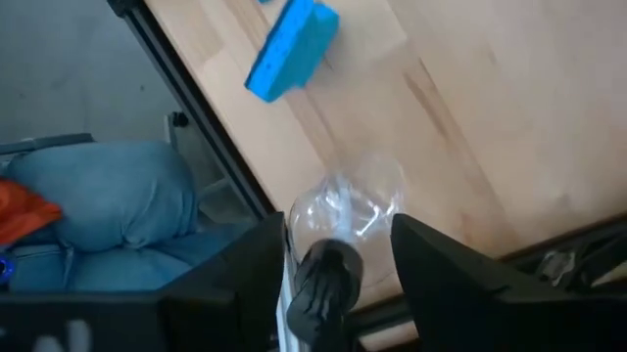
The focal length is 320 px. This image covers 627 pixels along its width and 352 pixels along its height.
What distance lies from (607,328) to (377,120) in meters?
0.253

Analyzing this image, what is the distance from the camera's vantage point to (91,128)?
1319 millimetres

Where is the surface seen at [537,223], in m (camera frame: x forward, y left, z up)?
(0.266, -0.191, -0.040)

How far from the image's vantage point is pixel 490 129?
0.258 meters

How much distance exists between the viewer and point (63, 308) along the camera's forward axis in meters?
0.036

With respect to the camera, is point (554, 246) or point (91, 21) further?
point (91, 21)

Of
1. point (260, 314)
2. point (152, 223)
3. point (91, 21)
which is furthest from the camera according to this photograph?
point (91, 21)

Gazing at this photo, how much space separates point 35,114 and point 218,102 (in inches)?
61.84

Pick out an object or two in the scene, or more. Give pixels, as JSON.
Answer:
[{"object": "clear bottle", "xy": [345, 211]}]

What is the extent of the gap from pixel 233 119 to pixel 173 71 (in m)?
0.075

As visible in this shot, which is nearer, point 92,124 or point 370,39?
point 370,39

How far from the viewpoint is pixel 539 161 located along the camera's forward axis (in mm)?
255

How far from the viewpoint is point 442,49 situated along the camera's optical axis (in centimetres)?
25.2

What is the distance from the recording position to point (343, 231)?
0.572 ft

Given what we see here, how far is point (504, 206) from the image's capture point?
0.270 meters

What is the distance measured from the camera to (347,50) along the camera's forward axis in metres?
0.270

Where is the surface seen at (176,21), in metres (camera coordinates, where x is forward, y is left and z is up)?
(0.302, 0.130, 0.149)

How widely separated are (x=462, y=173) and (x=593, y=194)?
98mm
